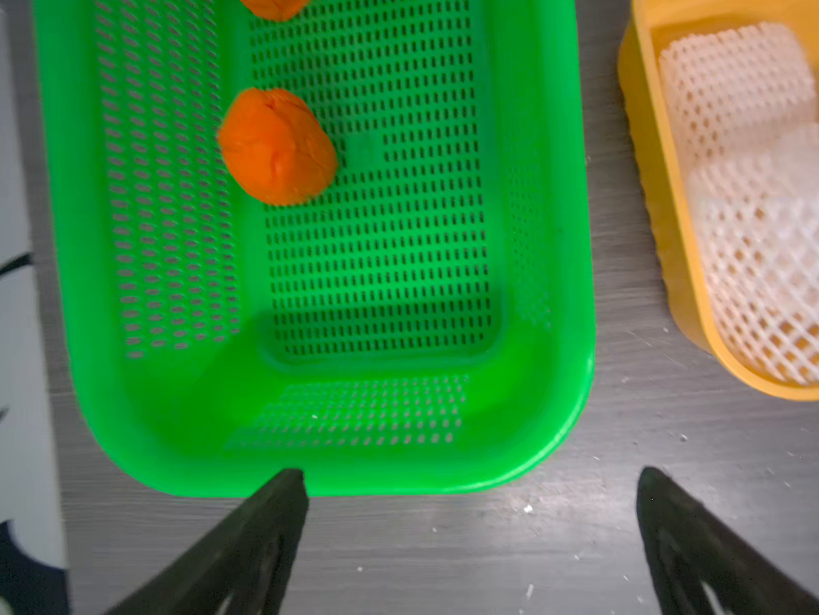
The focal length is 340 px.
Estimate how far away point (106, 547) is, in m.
0.29
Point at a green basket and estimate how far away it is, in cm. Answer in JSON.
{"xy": [362, 336], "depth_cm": 25.2}
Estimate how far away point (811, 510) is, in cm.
22.8
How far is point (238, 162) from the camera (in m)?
0.19
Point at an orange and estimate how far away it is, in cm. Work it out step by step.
Location: (277, 148)
Edge pixels: (231, 175), (316, 119)
Span in the image = √((316 − 231)² + (175 − 119)²) = 102 px
True span ≈ 5.8 cm
Depth = focal length × true span ÷ span in the image = 340 × 5.8 ÷ 102 = 19.3 cm
